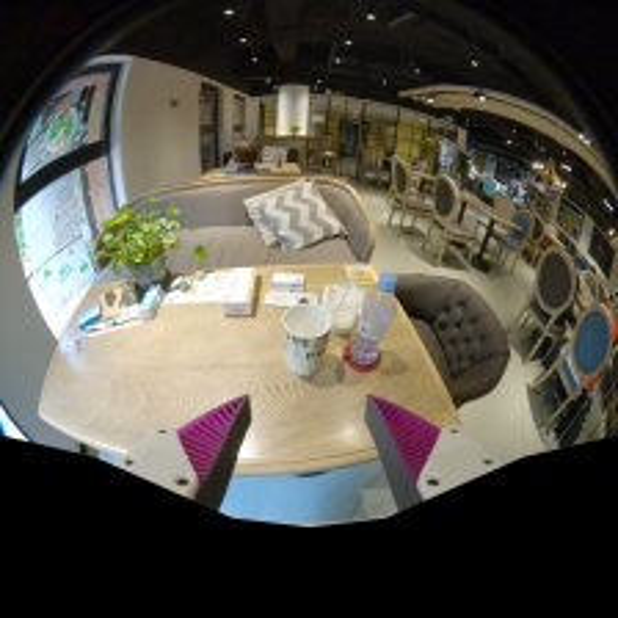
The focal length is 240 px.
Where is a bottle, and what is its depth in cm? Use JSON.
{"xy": [379, 307], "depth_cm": 40.7}
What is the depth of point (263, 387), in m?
0.46
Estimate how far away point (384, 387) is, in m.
0.48
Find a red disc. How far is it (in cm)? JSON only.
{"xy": [349, 360], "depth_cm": 52.7}
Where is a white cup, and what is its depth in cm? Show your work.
Pixel: (304, 326)
Edge pixels: (306, 304), (306, 376)
Span in the image = 376 − 304 = 72 px
Physical span ≈ 14.6 cm
Distance = focal length × physical span / span in the image = 240 × 14.6 / 72 = 48.7 cm
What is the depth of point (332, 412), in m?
0.43
